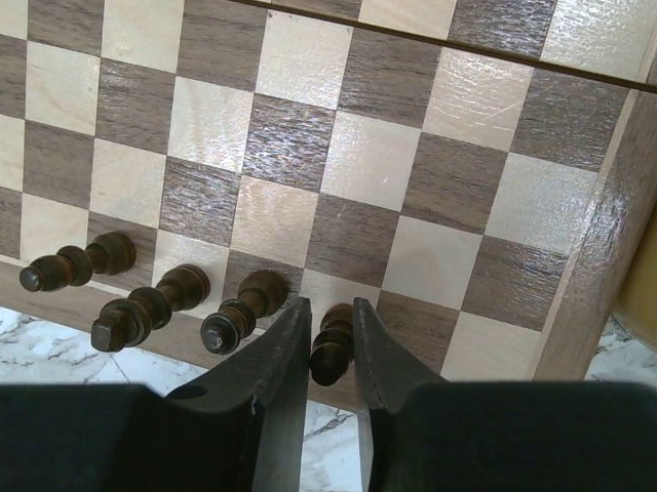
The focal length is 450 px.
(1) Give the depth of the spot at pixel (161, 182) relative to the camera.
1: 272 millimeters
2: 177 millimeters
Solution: 2: 177 millimeters
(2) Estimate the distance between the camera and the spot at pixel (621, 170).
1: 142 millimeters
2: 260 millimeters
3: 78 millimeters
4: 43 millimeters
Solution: 1: 142 millimeters
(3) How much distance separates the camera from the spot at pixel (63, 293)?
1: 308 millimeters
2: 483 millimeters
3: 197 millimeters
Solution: 3: 197 millimeters
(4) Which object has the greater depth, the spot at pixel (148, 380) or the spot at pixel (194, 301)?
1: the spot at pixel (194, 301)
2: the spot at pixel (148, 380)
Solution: 2: the spot at pixel (148, 380)
